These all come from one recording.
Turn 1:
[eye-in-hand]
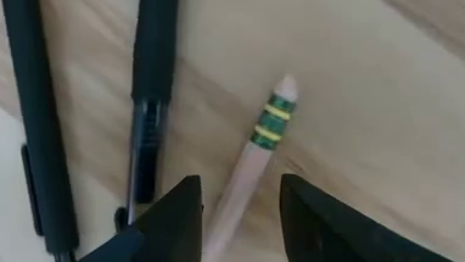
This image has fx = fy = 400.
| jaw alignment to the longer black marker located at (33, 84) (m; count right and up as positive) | -0.061, 0.027 |
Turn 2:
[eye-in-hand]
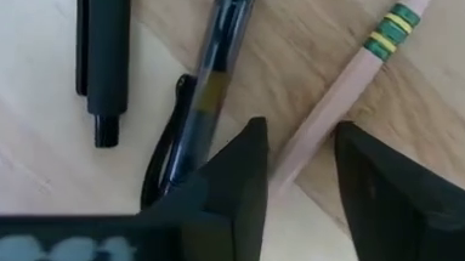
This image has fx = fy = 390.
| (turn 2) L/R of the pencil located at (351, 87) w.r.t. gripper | right |
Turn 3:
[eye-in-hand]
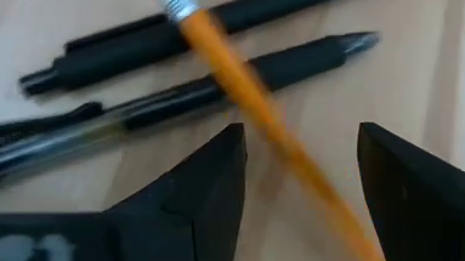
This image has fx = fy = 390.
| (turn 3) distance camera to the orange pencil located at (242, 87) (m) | 0.115 |
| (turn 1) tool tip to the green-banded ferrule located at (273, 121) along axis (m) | 0.007 |
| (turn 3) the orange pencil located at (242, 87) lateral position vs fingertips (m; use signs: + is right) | -0.018 |
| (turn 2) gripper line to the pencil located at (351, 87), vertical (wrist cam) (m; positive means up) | 0.018 |
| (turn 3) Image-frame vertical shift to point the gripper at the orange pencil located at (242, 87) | up |
